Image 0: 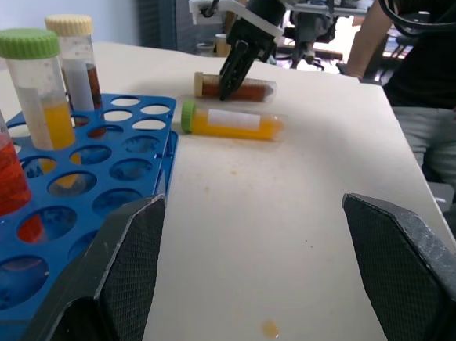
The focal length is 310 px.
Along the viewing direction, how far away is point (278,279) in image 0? 0.189 m.
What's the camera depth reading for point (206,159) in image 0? 0.304 m.
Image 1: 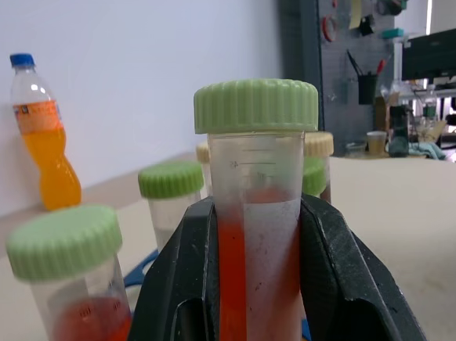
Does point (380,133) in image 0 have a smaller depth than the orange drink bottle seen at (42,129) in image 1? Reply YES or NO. YES.
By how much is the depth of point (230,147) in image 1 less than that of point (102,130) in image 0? 0.175 m.
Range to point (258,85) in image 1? 0.073 m.
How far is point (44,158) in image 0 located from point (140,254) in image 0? 0.173 m.
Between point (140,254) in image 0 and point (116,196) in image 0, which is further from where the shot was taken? Point (116,196) in image 0.
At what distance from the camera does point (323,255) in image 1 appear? 0.066 m.
